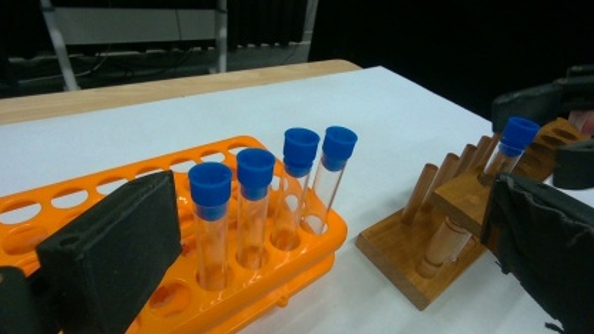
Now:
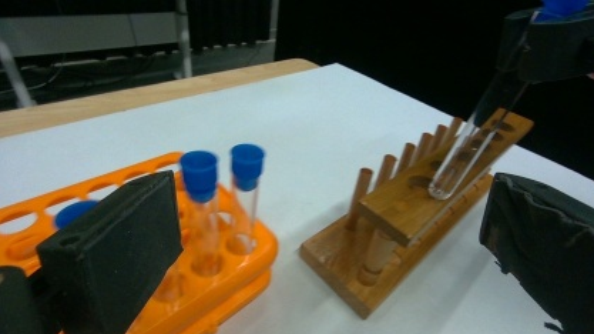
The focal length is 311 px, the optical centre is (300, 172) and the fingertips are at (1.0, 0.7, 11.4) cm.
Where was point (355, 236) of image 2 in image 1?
[411, 230]
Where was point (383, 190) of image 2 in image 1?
[457, 183]
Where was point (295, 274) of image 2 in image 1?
[352, 262]
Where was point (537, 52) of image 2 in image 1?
out of view
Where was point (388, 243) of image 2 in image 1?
[457, 235]
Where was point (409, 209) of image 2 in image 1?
[482, 203]
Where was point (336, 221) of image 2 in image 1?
[392, 215]
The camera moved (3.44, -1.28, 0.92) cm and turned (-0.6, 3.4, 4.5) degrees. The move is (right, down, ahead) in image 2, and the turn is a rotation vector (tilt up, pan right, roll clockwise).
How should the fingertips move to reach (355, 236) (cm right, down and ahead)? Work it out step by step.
Match in image 1: (411, 230)
Lens distortion: small
With the camera's turn undone = (411, 230) rotated by (0.6, -3.4, -4.5) degrees = (394, 218)
Parallax in x = 394 - 355 = 39 px
Pixels from centre = 394 - 300 = 94 px
Depth = (focal length · move right - pixels from centre · move ahead) / parallax = (311 · 3.44 - 94 · 0.92) / 39 = (1069.84 - 86.48) / 39 = 983.36 / 39 = 25.2 cm
Right of the camera = (x - centre x) · depth / focal length = (355 - 300) · 25.2 / 311 = 4.5 cm
Down from the camera = (y - centre y) · depth / focal length = (236 - 172) · 25.2 / 311 = 5.2 cm
From the fingertips = (right, down, depth) - fingertips = (4.5, 5.2, 25.2) - (1.0, 0.7, 11.4) = (3.5, 4.5, 13.8) cm
Between the fingers? no
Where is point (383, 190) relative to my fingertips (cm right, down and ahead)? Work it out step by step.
Match in image 1: (457, 183)
Lens distortion: small
With the camera's turn undone = (457, 183) rotated by (0.6, -3.4, -4.5) degrees = (435, 168)
Parallax in x = 435 - 383 = 52 px
Pixels from centre = 435 - 300 = 135 px
Depth = (focal length · move right - pixels from centre · move ahead) / parallax = (311 · 3.44 - 135 · 0.92) / 52 = (1069.84 - 124.2) / 52 = 945.64 / 52 = 18.2 cm
Right of the camera = (x - centre x) · depth / focal length = (383 - 300) · 18.2 / 311 = 4.9 cm
Down from the camera = (y - centre y) · depth / focal length = (190 - 172) · 18.2 / 311 = 1.1 cm
From the fingertips = (right, down, depth) - fingertips = (4.9, 1.1, 18.2) - (1.0, 0.7, 11.4) = (3.9, 0.4, 6.8) cm
Between the fingers? no
